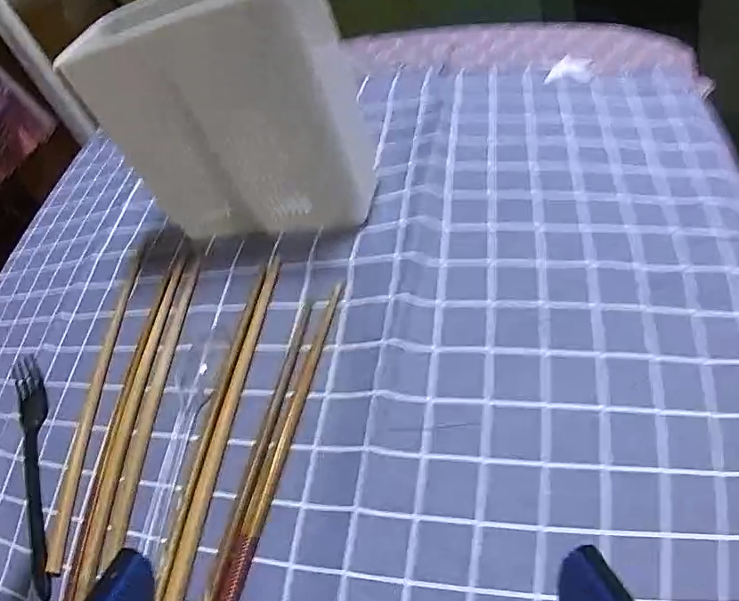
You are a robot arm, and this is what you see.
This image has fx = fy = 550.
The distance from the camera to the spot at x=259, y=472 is 24.2 cm.
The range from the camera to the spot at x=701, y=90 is 35.5 cm.
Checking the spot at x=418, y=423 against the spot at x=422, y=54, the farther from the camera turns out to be the spot at x=422, y=54.
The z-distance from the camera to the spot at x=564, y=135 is 34.0 cm.
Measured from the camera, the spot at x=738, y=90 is 74.8 cm away.
